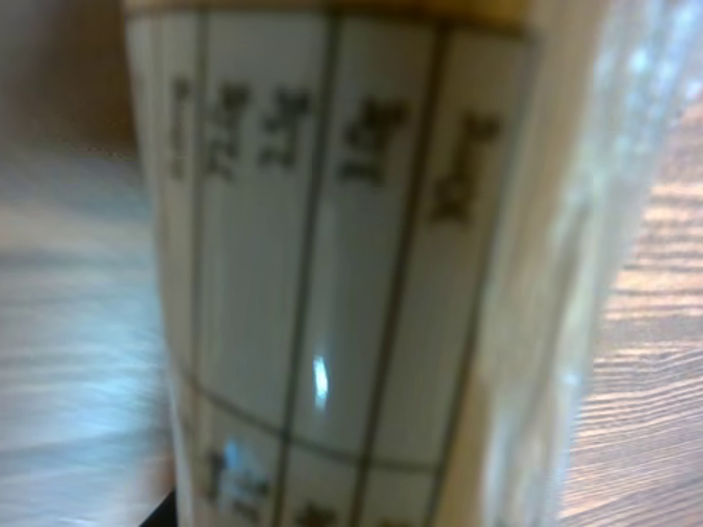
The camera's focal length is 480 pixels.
Please tell me the depth of the point at 50,154 as seen from the camera. Answer in cm. Round it. About 10 cm
How far is the point at 637,479 from the point at 0,394? Answer in cm. Round it. About 28 cm
I need to know which is nearer the camera, the point at 0,394 or the point at 651,293. The point at 0,394
Do you think the point at 60,154 or the point at 637,479 is closer to the camera? The point at 60,154
How far off is the point at 38,369 from whoever took this picture? Answer in cm. Round it. About 12 cm
Depth reading at the point at 106,321? Answer in cm. Round it. About 12 cm
Calculate the distance from the point at 38,369 to the point at 50,154. Answer in cm. Round it. About 6 cm
From the point at 60,154, how far is the point at 651,293? Answer in cm. Round it. About 20 cm
